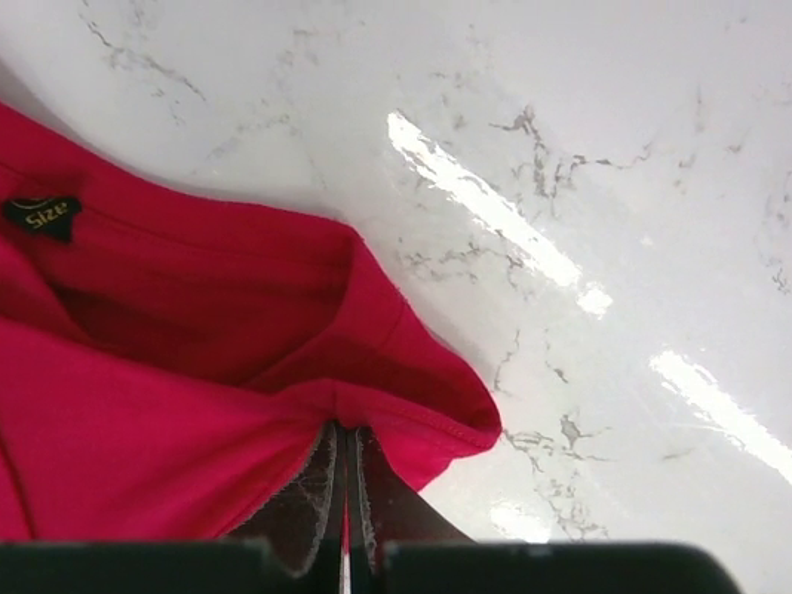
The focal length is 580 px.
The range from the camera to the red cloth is 16 centimeters.
